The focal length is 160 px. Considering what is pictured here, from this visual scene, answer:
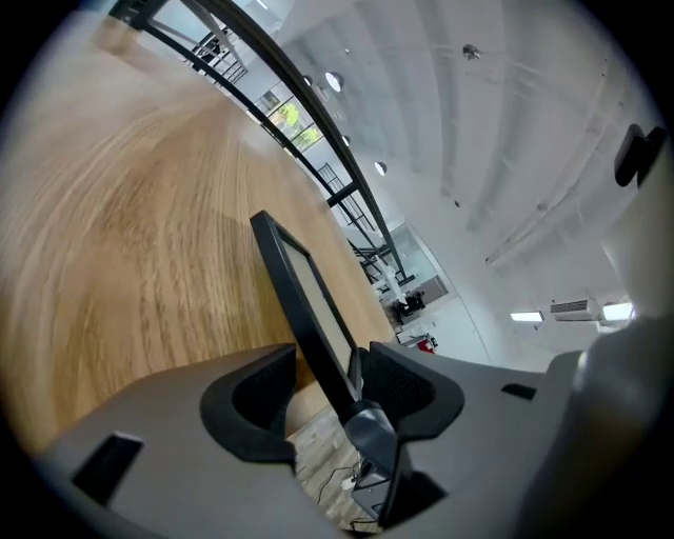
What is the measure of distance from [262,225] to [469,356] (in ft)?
18.77

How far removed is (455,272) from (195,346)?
233.95 inches

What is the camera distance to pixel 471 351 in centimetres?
347.5

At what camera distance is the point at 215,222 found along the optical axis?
118 mm

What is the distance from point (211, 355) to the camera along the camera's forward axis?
68mm

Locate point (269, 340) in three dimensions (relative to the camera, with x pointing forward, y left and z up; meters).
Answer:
(0.109, 0.049, -0.055)

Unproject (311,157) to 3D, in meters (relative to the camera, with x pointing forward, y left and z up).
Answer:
(5.532, 0.941, 4.306)

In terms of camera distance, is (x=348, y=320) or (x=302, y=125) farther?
(x=302, y=125)

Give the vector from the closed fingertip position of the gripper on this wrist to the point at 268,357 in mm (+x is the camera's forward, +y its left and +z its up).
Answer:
(-40, 41, 9)

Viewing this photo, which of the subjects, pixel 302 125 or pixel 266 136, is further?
pixel 302 125

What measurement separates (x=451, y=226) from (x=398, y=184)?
2.26 meters

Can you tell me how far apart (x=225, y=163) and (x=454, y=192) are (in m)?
5.21

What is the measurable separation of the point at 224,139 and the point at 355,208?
5.90 meters

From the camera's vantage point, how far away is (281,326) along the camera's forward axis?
0.417ft

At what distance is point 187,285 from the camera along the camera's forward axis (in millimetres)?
77

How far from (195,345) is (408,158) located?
19.731 feet

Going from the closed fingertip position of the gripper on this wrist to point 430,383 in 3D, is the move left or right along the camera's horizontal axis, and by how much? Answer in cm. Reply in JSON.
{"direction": "right", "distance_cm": 2.7}

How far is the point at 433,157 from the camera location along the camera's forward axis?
3359 mm

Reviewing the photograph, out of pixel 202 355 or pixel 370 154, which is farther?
pixel 370 154

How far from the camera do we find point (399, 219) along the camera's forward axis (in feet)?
18.73

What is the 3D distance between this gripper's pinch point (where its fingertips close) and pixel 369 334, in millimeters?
201

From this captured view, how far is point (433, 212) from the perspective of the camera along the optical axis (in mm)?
4518

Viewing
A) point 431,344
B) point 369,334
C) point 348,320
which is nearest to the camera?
point 348,320

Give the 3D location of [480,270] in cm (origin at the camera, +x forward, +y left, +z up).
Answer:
(393.2, -447.0, -9.3)

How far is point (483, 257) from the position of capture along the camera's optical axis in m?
3.83

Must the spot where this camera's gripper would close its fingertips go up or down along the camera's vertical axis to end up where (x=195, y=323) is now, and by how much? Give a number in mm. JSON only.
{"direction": "up", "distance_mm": 22}

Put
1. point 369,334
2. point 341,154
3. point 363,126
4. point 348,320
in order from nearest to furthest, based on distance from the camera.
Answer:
point 348,320 < point 369,334 < point 341,154 < point 363,126
